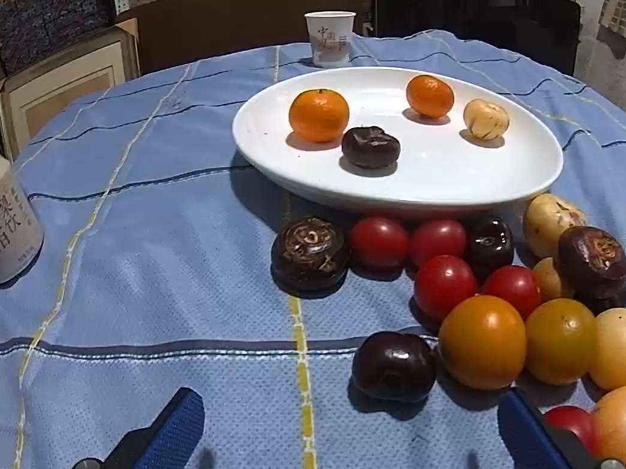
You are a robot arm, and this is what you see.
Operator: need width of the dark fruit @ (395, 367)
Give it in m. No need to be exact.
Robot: 0.03 m
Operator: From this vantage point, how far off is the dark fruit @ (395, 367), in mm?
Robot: 136 mm
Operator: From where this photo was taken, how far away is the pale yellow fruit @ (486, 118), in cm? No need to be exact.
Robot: 27 cm
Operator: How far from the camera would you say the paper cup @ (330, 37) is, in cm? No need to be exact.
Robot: 43 cm
